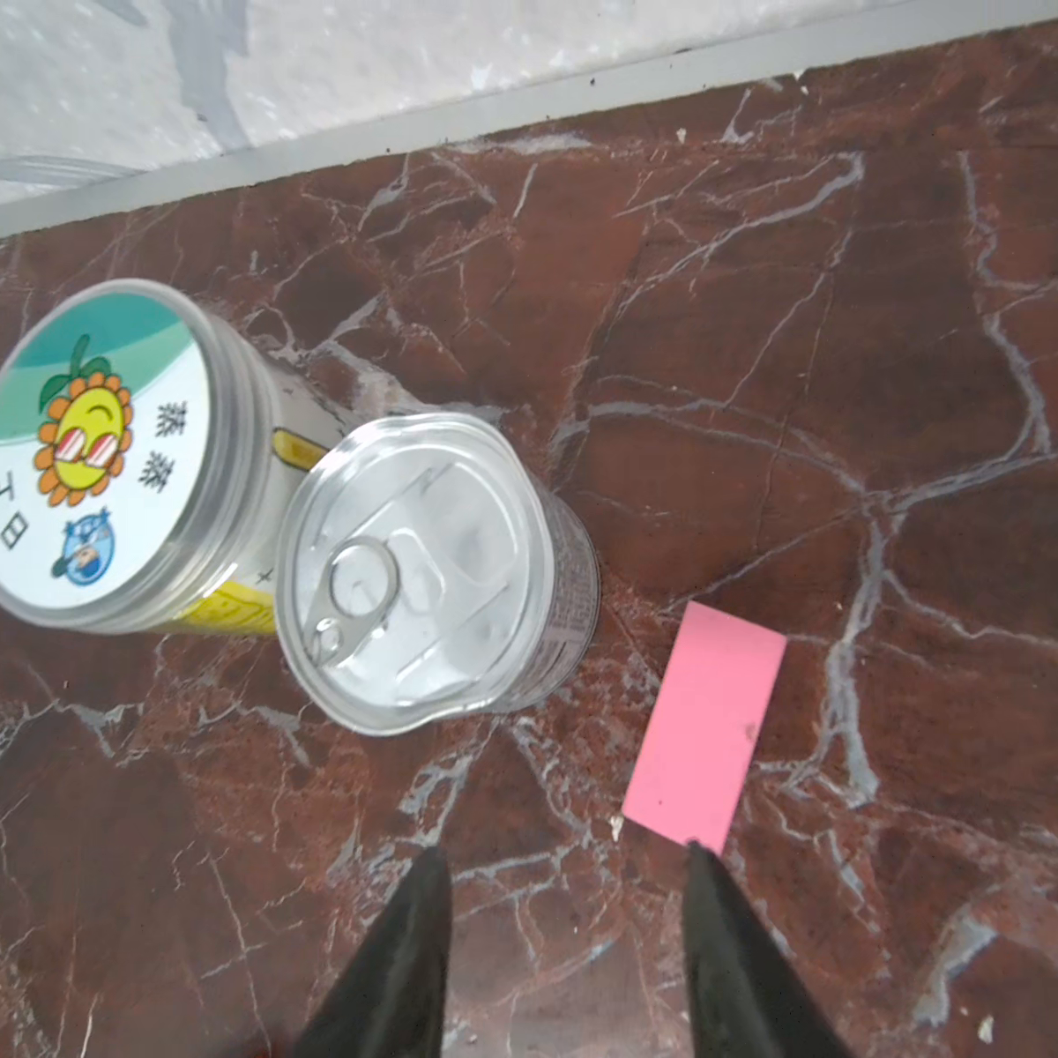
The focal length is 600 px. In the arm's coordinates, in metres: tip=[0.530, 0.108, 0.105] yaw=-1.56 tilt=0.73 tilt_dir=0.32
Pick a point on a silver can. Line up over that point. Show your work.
Silver can: pixel (417, 567)
Going straight down, the gripper lands at: (638, 786)
Error right in the picture ~ -0.045 m
Error up in the picture ~ 0.052 m
Picture right, in the arm's axes = (cos(yaw), sin(yaw)) = (cos(-1.56), sin(-1.56)) = (0.011, -1.000)
Picture up, in the arm's axes = (-sin(yaw), cos(yaw)) = (1.000, 0.011)
Move = error right * picture right + error up * picture up = -0.045 * (0.011, -1.000) + 0.052 * (1.000, 0.011) = (0.052, 0.046) m
Goal = tip + move = (0.530, 0.108) + (0.052, 0.046) = (0.582, 0.154) m
Distance to move = sqrt(0.052**2 + 0.046**2) = 0.069 m
Lined up already (within 0.02 m)? 0.069 >= 0.02, so no
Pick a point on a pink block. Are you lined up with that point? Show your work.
Pink block: pixel (704, 724)
Going straight down, the gripper lands at: (638, 786)
Error right in the picture ~ 0.019 m
Error up in the picture ~ 0.017 m
Picture right, in the arm's axes = (cos(yaw), sin(yaw)) = (cos(-1.56), sin(-1.56)) = (0.011, -1.000)
Picture up, in the arm's axes = (-sin(yaw), cos(yaw)) = (1.000, 0.011)
Move = error right * picture right + error up * picture up = 0.019 * (0.011, -1.000) + 0.017 * (1.000, 0.011) = (0.017, -0.019) m
Goal = tip + move = (0.530, 0.108) + (0.017, -0.019) = (0.547, 0.089) m
Distance to move = sqrt(0.017**2 + (-0.019)**2) = 0.025 m
Lined up (within 0.02 m)? 0.025 >= 0.02, so no
